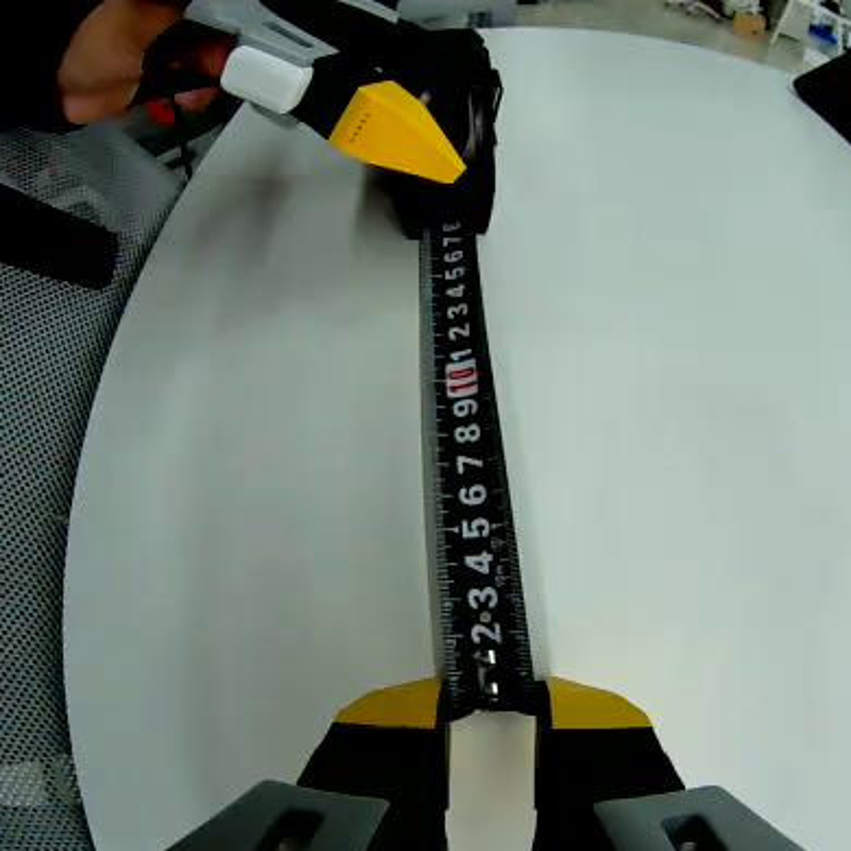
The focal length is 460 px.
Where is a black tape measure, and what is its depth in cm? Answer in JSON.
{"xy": [485, 657], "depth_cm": 11.1}
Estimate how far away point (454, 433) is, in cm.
13.6
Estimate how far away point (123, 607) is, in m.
0.132
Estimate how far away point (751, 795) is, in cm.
10.7
